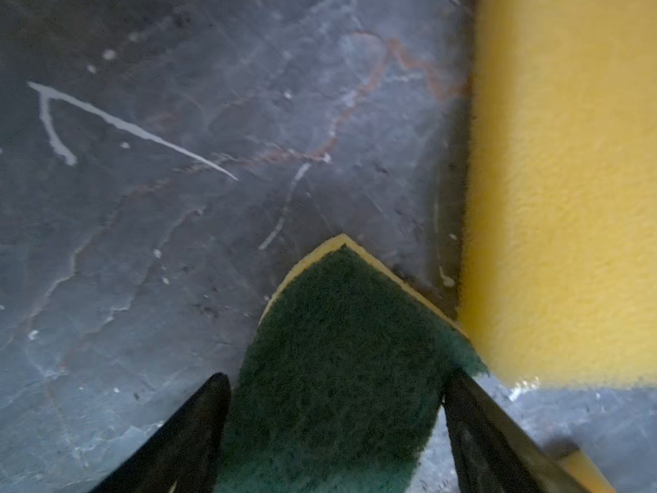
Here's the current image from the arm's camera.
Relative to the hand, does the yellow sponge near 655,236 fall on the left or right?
right
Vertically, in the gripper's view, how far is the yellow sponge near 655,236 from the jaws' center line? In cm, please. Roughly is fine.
6 up
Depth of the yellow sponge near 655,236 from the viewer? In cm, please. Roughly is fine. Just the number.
7
